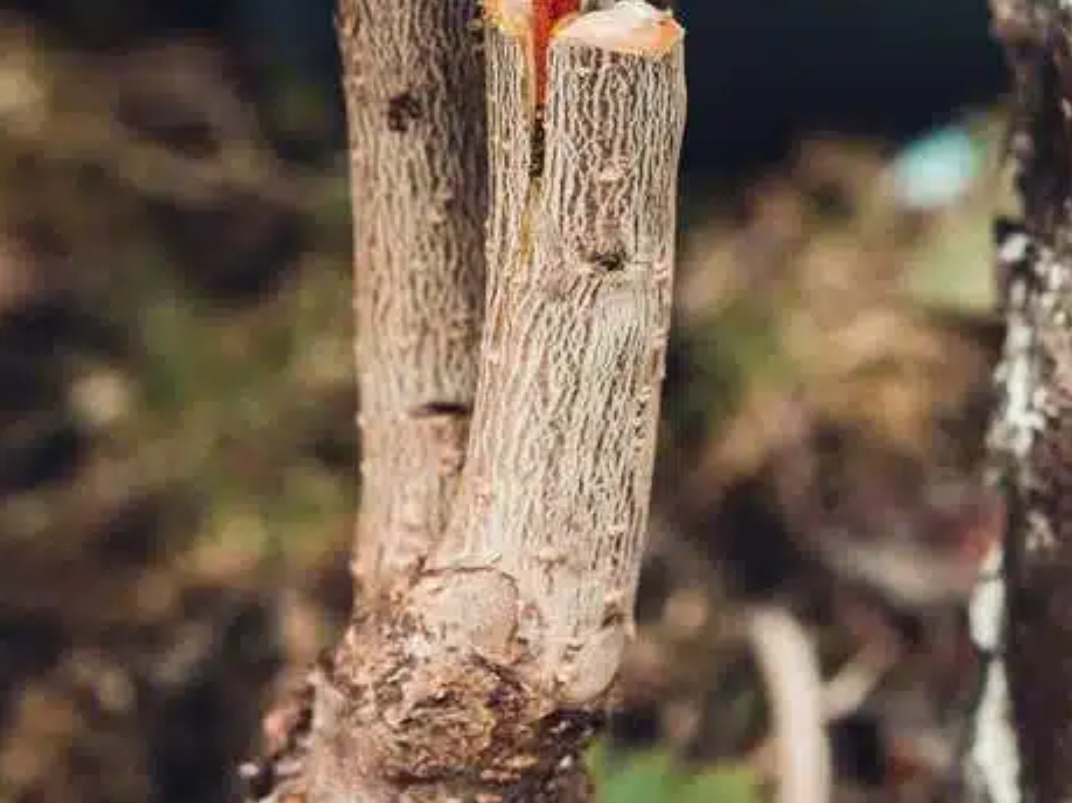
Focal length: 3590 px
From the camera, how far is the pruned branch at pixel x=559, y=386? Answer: around 34.1 cm
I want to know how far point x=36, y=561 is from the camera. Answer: around 51.9 cm
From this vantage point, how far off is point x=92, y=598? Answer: around 51.1 cm
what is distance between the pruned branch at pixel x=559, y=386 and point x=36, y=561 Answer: around 20.3 cm
